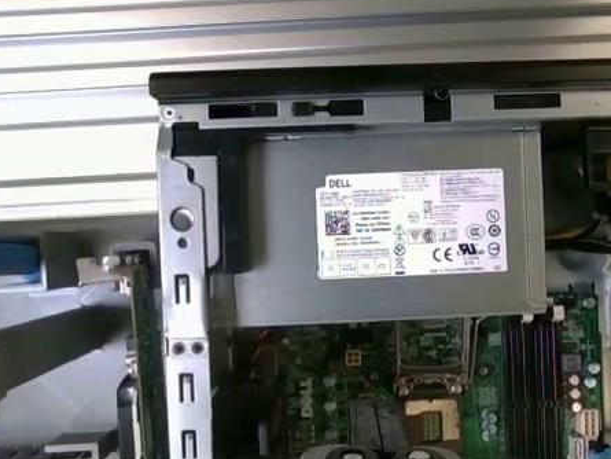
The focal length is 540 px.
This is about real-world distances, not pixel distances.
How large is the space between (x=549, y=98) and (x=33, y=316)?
1.140ft

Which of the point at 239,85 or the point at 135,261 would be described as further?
the point at 135,261

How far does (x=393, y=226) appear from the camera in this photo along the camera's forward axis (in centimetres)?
22.2

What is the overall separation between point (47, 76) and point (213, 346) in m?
0.274

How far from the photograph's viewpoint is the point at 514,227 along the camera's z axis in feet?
0.720

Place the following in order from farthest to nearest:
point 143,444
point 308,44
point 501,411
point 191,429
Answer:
point 308,44 → point 501,411 → point 143,444 → point 191,429

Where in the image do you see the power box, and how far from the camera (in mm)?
(385, 230), 222 mm

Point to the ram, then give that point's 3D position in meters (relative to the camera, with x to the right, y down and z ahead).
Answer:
(532,388), at (0.153, 0.107, 0.353)

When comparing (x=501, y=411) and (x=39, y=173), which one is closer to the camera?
(x=501, y=411)

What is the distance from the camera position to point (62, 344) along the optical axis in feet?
1.068

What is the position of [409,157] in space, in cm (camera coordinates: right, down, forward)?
(4.3, -3.0, 22.3)

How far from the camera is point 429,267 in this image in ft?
0.724

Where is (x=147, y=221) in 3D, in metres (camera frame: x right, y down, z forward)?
(-0.108, -0.005, 0.380)

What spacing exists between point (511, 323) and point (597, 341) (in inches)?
2.57

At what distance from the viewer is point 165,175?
0.695 feet

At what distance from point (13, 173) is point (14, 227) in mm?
38

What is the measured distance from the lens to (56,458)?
14.10 inches

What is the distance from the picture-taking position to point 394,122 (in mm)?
214

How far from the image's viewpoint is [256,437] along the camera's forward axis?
0.226m
